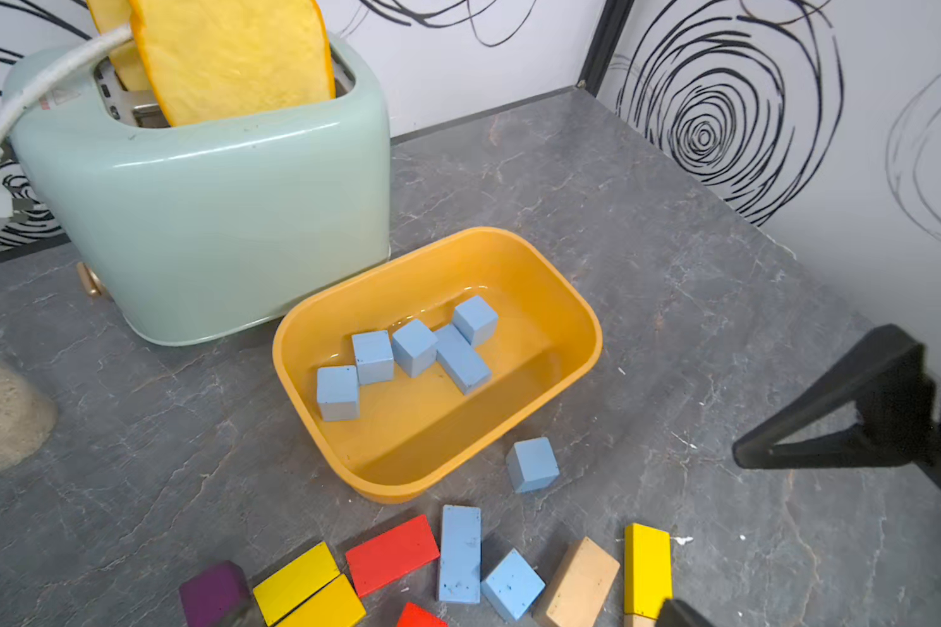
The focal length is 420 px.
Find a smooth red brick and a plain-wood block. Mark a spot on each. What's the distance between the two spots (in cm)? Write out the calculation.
Smooth red brick: pixel (393, 552), depth ≈ 29.2 cm
Plain-wood block: pixel (577, 590), depth ≈ 28.5 cm
Offset across the image ≈ 12.7 cm
Depth offset = 29.2 - 28.5 = 0.7 cm
Distance = √(offset across the image² + depth offset²) = √(12.7² + 0.7²) = 12.7 cm
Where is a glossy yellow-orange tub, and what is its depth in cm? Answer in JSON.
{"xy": [420, 435], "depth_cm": 35.0}
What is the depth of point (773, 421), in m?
0.197
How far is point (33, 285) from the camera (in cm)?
36.5
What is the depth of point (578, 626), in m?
0.275
